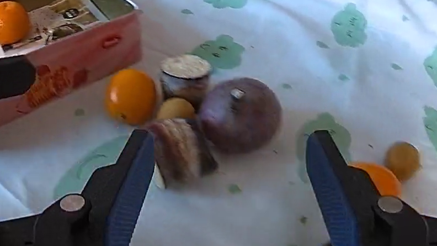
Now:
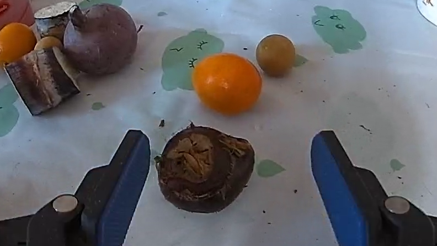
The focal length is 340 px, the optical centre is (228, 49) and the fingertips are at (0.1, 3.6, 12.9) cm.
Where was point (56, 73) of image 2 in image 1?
[203, 156]
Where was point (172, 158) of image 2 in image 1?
out of view
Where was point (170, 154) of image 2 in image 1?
out of view
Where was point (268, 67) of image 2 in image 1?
[398, 173]
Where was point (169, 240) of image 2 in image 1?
out of view
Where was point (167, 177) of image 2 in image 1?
out of view
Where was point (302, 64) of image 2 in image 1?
[418, 171]
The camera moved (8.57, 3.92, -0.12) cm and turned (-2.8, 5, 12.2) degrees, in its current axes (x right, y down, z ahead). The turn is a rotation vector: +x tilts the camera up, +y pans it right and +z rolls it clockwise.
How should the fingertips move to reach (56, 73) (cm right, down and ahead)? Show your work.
Match in image 1: (203, 156)
Lens distortion: too large to triangulate
Depth ≈ 18.5 cm
Right of the camera ≈ -10.3 cm
Down from the camera ≈ 1.5 cm
Offset = (right, down, depth) - fingertips = (-10.3, 1.5, 18.5) - (0.1, 3.6, 12.9) = (-10.4, -2.1, 5.6) cm
Would the fingertips close on that exact spot? no
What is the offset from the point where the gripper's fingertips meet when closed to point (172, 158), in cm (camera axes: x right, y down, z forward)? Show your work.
Match in image 1: out of view, so can't triangulate
Depth ≈ 14.4 cm
Right of the camera ≈ -2.5 cm
Down from the camera ≈ 4.9 cm
Offset = (right, down, depth) - fingertips = (-2.5, 4.9, 14.4) - (0.1, 3.6, 12.9) = (-2.6, 1.3, 1.5) cm
Would the fingertips close on that exact spot? maybe
